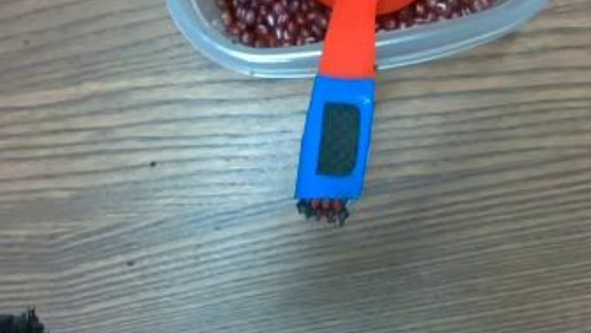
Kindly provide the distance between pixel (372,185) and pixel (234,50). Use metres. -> 0.109 m
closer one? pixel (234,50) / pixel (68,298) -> pixel (234,50)
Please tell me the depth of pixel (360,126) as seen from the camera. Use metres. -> 0.197 m
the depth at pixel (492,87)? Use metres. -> 0.284 m
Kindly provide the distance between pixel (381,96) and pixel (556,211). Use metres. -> 0.106 m
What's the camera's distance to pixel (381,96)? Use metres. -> 0.288 m
